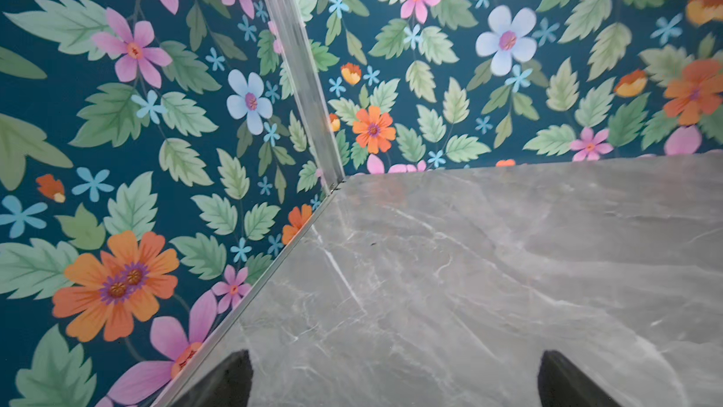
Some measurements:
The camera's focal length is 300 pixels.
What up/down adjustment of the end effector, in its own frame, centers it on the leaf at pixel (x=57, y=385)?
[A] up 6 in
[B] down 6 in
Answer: B
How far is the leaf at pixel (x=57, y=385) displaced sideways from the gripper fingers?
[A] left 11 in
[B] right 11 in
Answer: A
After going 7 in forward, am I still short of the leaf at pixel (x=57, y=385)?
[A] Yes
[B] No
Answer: B
